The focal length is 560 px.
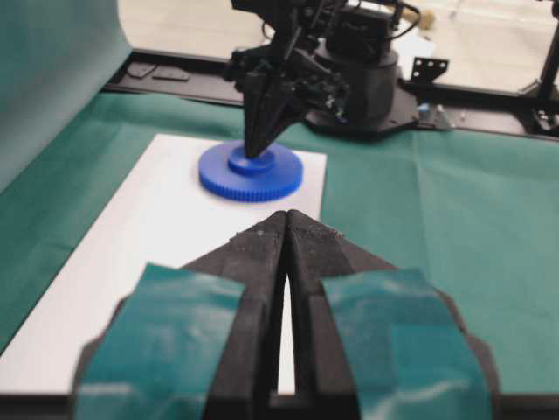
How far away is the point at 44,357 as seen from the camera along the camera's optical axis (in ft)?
1.251

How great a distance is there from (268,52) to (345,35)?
8.36 inches

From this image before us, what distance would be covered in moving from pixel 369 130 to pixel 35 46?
0.412 meters

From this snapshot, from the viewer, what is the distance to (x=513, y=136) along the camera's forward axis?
0.747m

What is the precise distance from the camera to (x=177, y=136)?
0.691 metres

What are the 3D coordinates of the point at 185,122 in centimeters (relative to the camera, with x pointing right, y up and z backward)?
(-10.8, 10.7, -71.4)

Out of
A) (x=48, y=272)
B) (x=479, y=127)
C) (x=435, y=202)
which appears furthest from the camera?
(x=479, y=127)

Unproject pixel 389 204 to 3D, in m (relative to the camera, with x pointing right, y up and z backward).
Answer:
(0.128, 0.002, -0.590)

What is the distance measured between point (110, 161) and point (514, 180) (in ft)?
1.548

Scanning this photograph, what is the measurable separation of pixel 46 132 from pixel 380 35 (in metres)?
0.419

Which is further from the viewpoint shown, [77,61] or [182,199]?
[77,61]

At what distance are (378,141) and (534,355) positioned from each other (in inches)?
14.10

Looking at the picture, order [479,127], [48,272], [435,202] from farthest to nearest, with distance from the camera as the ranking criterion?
[479,127] > [435,202] > [48,272]

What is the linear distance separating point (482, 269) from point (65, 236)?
38.1 centimetres

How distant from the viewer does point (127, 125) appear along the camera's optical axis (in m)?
0.703

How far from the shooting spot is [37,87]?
24.94 inches

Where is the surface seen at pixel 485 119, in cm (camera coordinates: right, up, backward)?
(31.4, 12.6, -80.8)

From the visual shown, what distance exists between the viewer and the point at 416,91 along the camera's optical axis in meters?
0.871

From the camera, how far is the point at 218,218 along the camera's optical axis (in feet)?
1.767

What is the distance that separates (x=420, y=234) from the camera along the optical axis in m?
0.548

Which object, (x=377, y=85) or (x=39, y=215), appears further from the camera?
(x=377, y=85)

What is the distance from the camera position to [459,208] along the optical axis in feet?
1.956

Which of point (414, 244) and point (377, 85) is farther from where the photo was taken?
point (377, 85)
